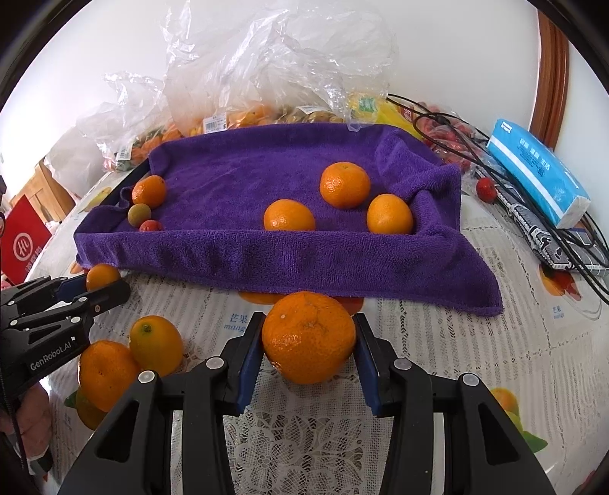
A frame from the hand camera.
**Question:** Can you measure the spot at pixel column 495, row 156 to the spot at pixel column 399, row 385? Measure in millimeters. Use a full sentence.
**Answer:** The distance separating the spot at pixel column 495, row 156 and the spot at pixel column 399, row 385 is roughly 331 mm.

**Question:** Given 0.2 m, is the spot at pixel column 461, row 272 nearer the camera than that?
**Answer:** yes

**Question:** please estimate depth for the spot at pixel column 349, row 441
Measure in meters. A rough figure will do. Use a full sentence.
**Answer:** The distance from the camera to the spot at pixel column 349, row 441 is 0.08 m.

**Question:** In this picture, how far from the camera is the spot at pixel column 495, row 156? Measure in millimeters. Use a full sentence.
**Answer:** The spot at pixel column 495, row 156 is at a depth of 227 mm.

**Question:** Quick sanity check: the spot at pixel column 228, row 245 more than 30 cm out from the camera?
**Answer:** no

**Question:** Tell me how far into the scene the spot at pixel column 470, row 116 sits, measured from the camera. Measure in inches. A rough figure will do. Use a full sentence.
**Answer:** The spot at pixel column 470, row 116 appears at a camera distance of 13 in.

